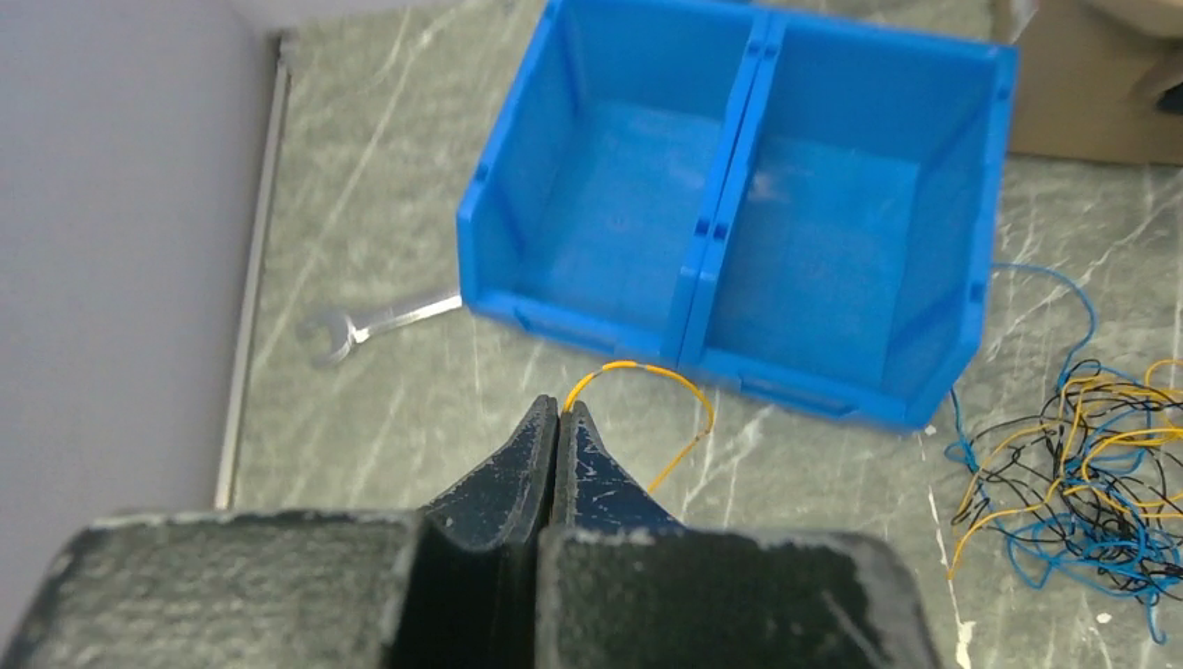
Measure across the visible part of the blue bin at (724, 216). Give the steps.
True size ≈ 30.0 cm
Edge pixels: (481, 159), (990, 244)
Apparent size = √((990 - 481)² + (244 - 159)²) = 516 px
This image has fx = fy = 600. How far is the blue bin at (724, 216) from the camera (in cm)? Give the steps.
Depth = focal length · true size / apparent size = 600 · 30.0 / 516 = 34.9 cm
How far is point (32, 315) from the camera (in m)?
0.363
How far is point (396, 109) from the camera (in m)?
0.554
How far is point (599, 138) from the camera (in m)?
0.506
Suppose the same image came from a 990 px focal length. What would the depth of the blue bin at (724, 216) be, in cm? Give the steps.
Depth = focal length · true size / apparent size = 990 · 30.0 / 516 = 57.6 cm
